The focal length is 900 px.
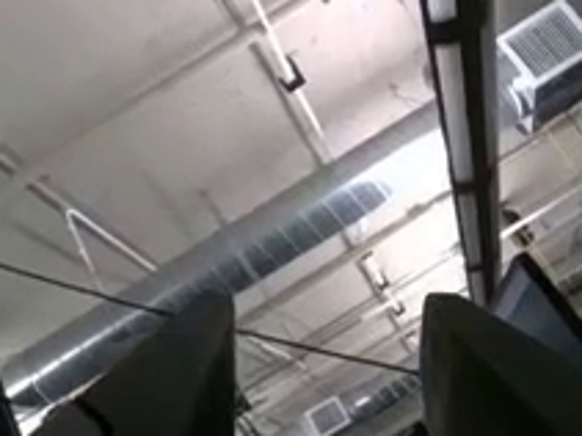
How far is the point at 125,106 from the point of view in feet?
11.14

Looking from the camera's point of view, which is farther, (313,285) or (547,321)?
(313,285)

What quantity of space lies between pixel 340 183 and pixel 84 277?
1.29m

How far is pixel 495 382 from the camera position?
0.08 m

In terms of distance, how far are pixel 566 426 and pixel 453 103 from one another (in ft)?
9.62

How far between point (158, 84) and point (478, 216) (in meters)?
1.37

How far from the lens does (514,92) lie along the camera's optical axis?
3777 mm

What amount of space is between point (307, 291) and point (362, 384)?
1106 mm

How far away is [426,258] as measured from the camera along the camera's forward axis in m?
5.72

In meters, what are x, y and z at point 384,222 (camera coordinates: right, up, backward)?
(0.518, -0.016, -5.081)

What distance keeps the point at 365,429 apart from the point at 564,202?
192.6 cm

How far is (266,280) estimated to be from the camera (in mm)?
4898

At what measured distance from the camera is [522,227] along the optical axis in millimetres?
5789

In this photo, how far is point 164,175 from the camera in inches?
152.45

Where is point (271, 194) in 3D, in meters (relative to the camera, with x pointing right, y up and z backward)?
(-0.101, 0.121, -4.450)

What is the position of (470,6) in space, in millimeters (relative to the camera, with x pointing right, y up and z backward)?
(463, 551, -2340)

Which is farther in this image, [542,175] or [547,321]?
[542,175]

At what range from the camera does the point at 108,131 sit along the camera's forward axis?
3.45 metres

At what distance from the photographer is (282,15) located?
337.8 cm

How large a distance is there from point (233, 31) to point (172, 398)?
3366 mm
